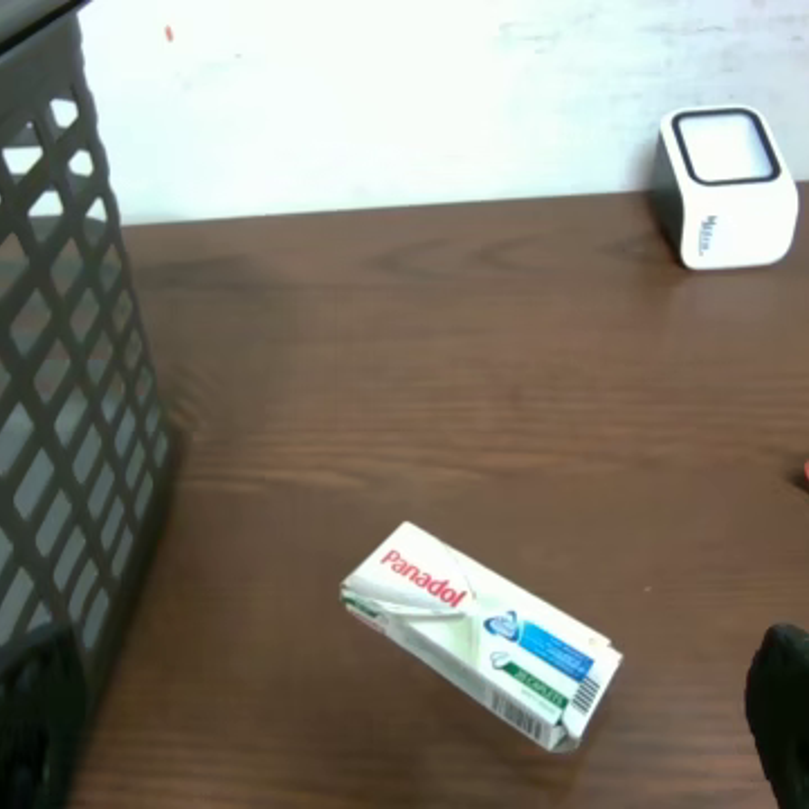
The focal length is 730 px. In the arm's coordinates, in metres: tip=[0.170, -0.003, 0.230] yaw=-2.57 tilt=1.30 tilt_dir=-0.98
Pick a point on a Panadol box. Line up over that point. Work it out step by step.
Panadol box: pixel (506, 648)
Where the gripper would land: below the image
Gap right in the image: about 0.030 m
Gap up in the image: about 0.124 m
Image right, in the arm's axes = (cos(yaw), sin(yaw)) = (cos(-2.57), sin(-2.57)) = (-0.841, -0.541)
Image up, in the arm's axes = (-sin(yaw), cos(yaw)) = (0.541, -0.841)
Move = gap right * image right + gap up * image up = 0.030 * (-0.841, -0.541) + 0.124 * (0.541, -0.841) = (0.042, -0.121) m
Goal = tip + move = (0.170, -0.003) + (0.042, -0.121) = (0.212, -0.124) m
Distance to move = sqrt(0.042^2 + (-0.121)^2) = 0.128 m
Lined up already (within 0.02 m)? 0.128 >= 0.02, so no
